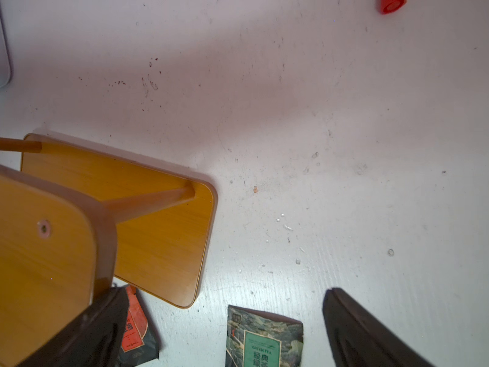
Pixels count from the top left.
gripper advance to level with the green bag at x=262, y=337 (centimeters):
6
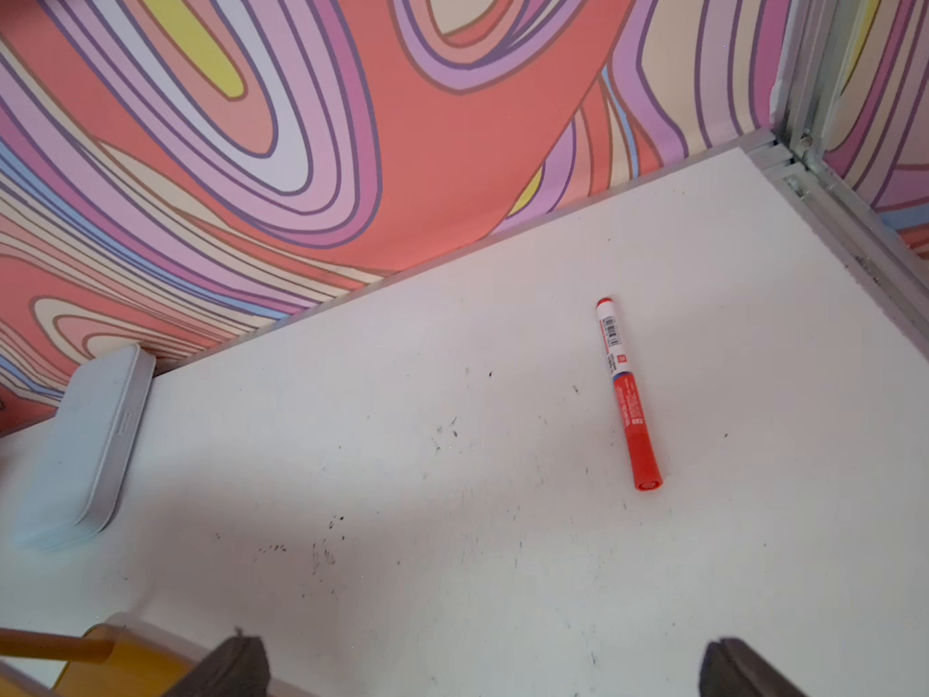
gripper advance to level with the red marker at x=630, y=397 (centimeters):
22
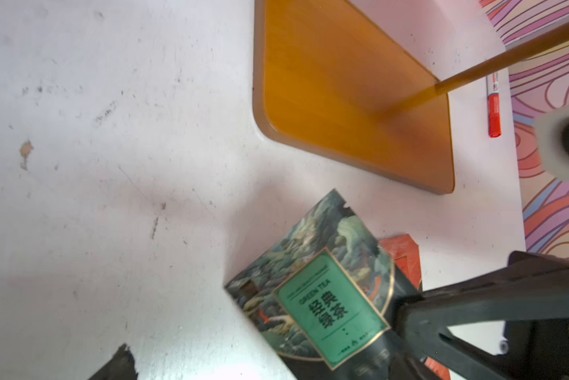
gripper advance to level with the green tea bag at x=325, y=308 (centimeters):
4
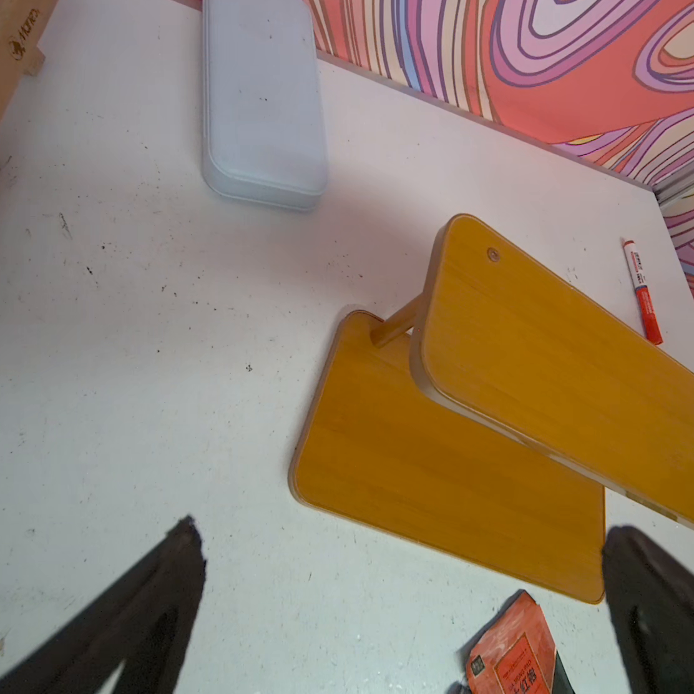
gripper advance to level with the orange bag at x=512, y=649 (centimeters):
10
